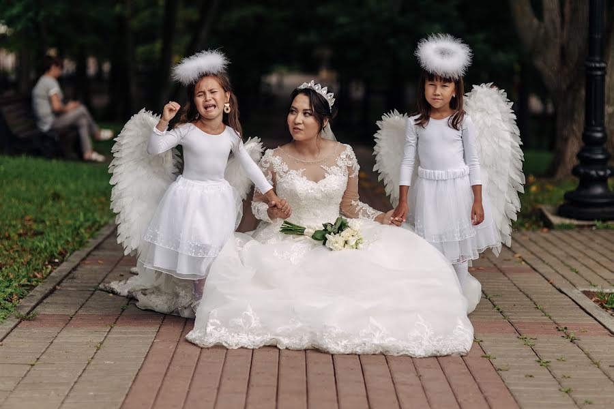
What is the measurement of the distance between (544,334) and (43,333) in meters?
3.38

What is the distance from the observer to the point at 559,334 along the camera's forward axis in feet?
19.0

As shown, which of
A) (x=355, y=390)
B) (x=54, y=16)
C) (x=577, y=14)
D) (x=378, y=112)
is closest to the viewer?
(x=355, y=390)

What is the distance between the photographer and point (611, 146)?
488 inches

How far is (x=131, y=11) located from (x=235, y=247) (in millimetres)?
18179

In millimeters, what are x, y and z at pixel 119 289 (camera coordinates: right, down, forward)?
(-1485, 674, 6730)

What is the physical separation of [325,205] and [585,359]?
79.4 inches

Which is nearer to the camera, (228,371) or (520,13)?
(228,371)

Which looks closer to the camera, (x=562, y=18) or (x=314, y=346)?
(x=314, y=346)

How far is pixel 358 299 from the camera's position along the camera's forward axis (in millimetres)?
5453

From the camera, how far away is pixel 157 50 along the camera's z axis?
26.2 m

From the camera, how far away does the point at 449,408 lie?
442 centimetres

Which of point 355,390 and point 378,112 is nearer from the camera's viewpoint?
point 355,390

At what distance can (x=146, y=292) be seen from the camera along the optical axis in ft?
21.1

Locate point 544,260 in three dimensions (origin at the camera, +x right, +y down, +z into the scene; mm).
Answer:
(2289, 542, 8172)

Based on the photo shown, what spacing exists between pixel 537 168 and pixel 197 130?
36.5ft

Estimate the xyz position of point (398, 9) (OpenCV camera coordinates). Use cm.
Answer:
(198, -424, 1841)

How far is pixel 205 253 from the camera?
5805 mm

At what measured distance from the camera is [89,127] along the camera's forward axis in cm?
1507

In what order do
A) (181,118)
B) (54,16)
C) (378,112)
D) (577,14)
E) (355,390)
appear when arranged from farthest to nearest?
(378,112), (54,16), (577,14), (181,118), (355,390)

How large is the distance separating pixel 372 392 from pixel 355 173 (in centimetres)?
199

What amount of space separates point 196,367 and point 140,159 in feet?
5.86

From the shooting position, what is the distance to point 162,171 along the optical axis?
6223 mm
